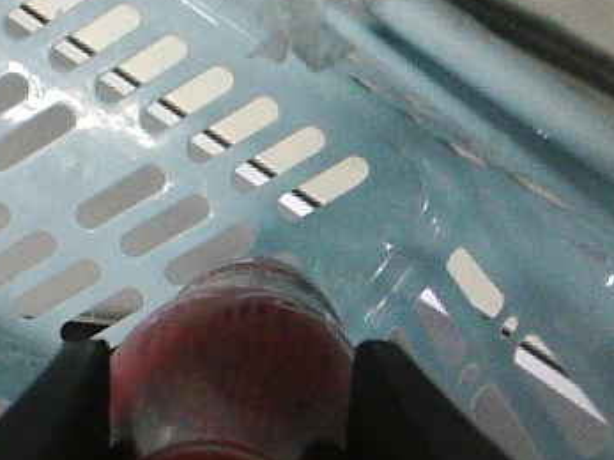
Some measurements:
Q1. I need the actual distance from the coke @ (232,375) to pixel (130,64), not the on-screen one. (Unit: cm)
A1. 16.5 cm

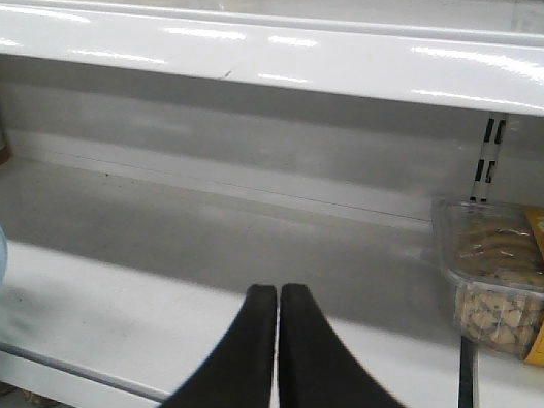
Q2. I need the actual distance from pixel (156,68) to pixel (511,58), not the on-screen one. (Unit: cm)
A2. 17.4 cm

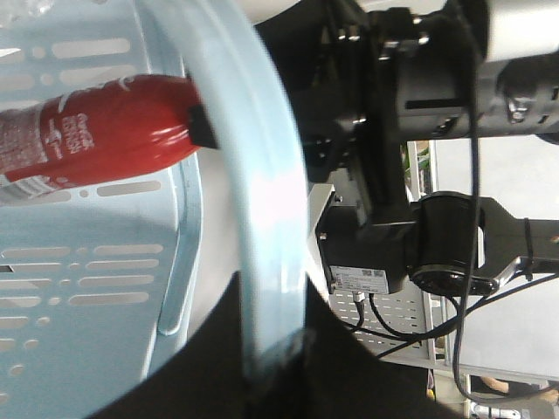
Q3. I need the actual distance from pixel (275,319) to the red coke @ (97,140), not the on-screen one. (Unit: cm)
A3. 12.6 cm

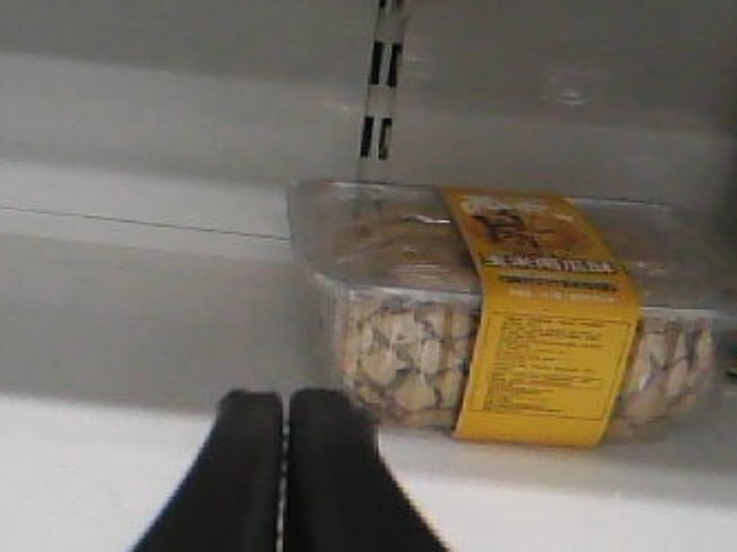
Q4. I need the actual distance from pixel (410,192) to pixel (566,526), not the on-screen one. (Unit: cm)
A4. 20.9 cm

